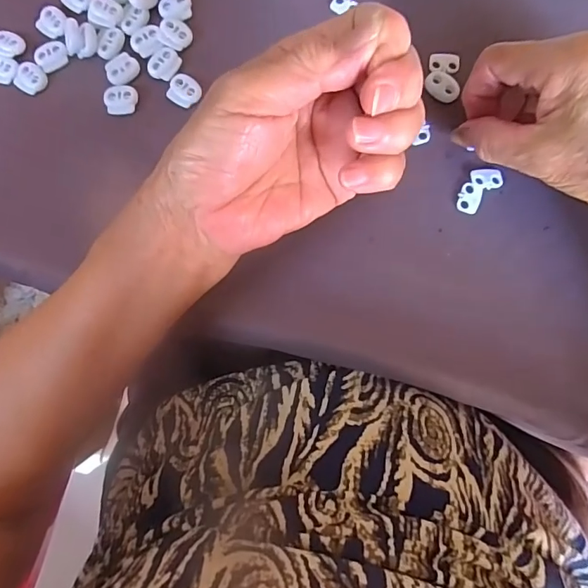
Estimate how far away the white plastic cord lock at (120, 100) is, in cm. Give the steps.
Edges: (102, 99), (138, 99)
Actual size ≈ 2.3 cm
Apparent size = 138 - 102 = 36 px
Focal length ≈ 450 px
Depth = focal length * actual size / apparent size = 450 * 2.3 / 36 = 28.8 cm
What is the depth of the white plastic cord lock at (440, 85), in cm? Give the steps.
Edges: (424, 88), (460, 88)
Actual size ≈ 2.2 cm
Apparent size = 460 - 424 = 36 px
Depth = focal length * actual size / apparent size = 450 * 2.2 / 36 = 27.5 cm
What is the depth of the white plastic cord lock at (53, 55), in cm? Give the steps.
Edges: (35, 62), (65, 45)
Actual size ≈ 2.4 cm
Apparent size = sqrt((65 - 35)^2 + (62 - 45)^2) = 34 px
Depth = focal length * actual size / apparent size = 450 * 2.4 / 34 = 31.8 cm
